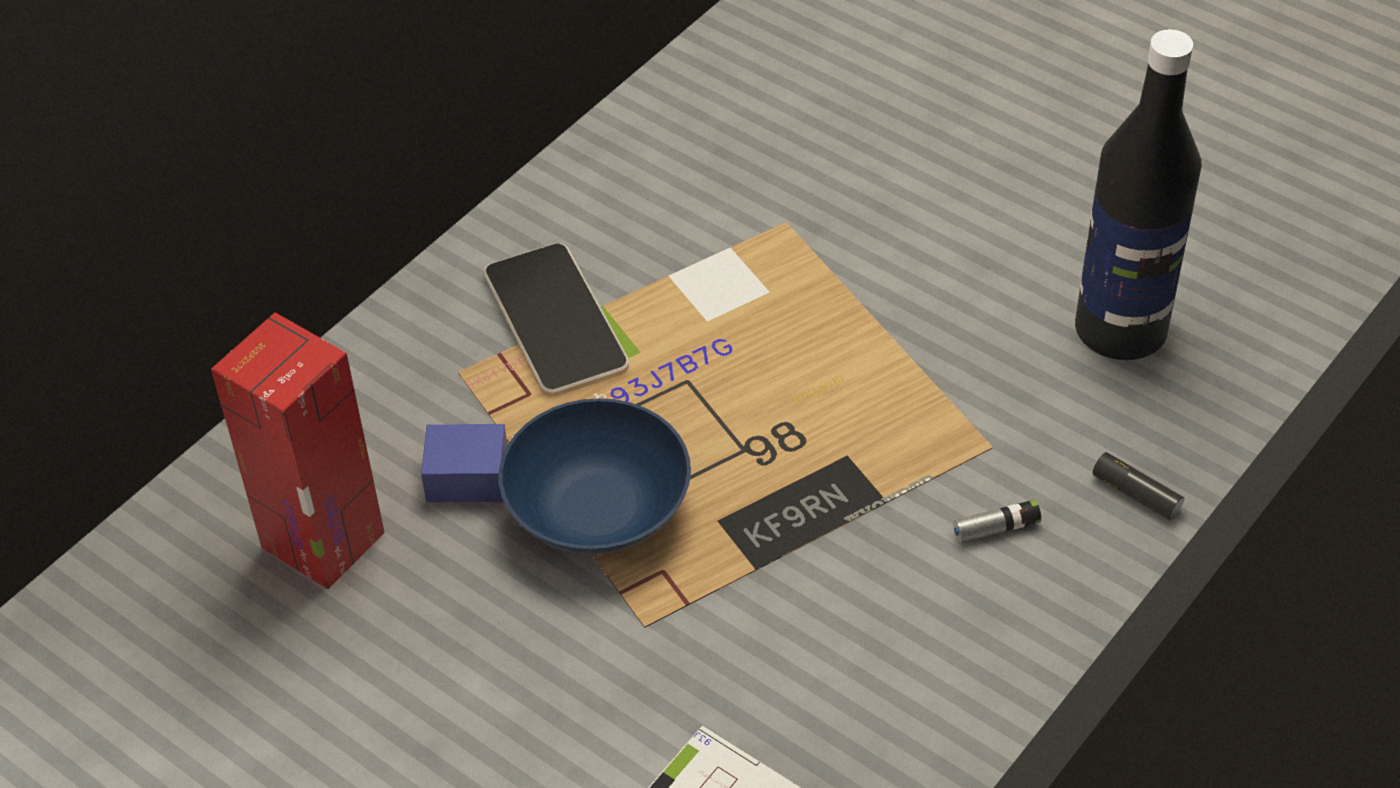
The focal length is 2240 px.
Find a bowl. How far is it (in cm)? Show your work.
Location: (594, 475)
Opposite edges: (499, 476), (689, 476)
Size in pixels = 689 − 499 = 190 px
Actual size ≈ 14.4 cm
Depth = focal length × actual size / size in pixels = 2240 × 14.4 / 190 = 169.8 cm
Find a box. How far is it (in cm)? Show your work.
Location: (300, 448)
Opposite edges: (239, 468), (363, 433)
Size in pixels = √((363 − 239)² + (468 − 433)²) = 129 px
Actual size ≈ 9.5 cm
Depth = focal length × actual size / size in pixels = 2240 × 9.5 / 129 = 165.0 cm
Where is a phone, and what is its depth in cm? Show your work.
Location: (556, 319)
Opposite edges: (515, 339), (595, 299)
Size in pixels = √((595 − 515)² + (339 − 299)²) = 89 px
Actual size ≈ 7.6 cm
Depth = focal length × actual size / size in pixels = 2240 × 7.6 / 89 = 191.3 cm
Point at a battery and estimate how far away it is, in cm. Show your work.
Location: (997, 521)
Opposite edges: (954, 532), (1040, 510)
Size in pixels = √((1040 − 954)² + (532 − 510)²) = 89 px
Actual size ≈ 6.9 cm
Depth = focal length × actual size / size in pixels = 2240 × 6.9 / 89 = 173.7 cm
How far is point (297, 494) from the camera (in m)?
1.604
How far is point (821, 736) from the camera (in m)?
1.593
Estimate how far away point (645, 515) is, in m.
1.716
